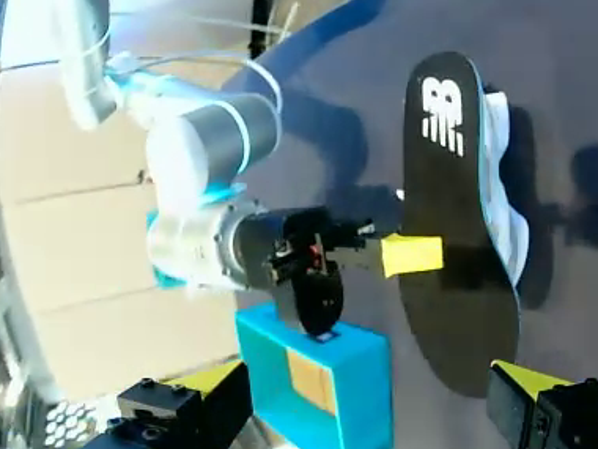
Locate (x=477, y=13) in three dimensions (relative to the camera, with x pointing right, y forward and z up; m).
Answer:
(0.229, 0.348, 0.304)

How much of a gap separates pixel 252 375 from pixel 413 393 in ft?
1.45

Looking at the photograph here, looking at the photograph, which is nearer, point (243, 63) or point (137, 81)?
point (137, 81)

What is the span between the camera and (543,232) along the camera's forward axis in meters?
0.32

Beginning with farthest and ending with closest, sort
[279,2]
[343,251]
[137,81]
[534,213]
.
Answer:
1. [279,2]
2. [137,81]
3. [534,213]
4. [343,251]

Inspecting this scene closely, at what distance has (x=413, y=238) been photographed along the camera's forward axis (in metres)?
0.21

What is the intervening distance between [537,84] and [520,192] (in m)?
0.14

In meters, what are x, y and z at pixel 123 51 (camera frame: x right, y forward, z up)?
(-1.152, 1.666, 1.058)

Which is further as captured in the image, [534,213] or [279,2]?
[279,2]

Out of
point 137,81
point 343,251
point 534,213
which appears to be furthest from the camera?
point 137,81

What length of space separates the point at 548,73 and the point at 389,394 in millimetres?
606

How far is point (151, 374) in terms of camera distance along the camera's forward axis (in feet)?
7.54

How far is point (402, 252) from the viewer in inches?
8.29

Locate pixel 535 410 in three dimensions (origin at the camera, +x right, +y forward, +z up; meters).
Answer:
(0.057, 0.058, -0.048)

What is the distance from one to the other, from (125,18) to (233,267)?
2145 mm

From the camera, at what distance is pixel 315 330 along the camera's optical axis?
0.28m

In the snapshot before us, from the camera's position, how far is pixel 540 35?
28.4cm

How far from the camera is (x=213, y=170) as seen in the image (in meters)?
0.36

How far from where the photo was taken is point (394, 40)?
0.47m

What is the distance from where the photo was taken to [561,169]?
0.975 feet

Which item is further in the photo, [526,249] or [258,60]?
[258,60]

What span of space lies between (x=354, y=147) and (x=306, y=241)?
0.36 m

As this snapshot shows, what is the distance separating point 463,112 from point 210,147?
26.3 centimetres
